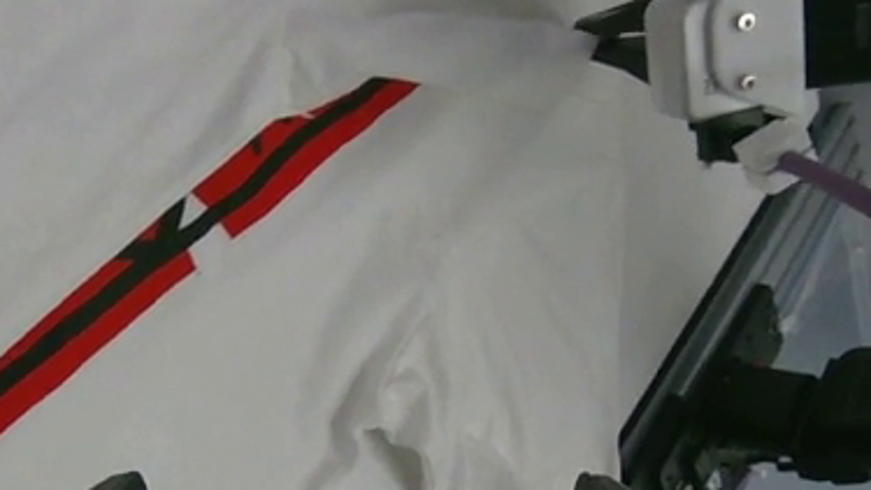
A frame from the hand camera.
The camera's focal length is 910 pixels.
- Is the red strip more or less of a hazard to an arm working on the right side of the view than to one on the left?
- less
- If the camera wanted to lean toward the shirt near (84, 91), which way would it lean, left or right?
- left
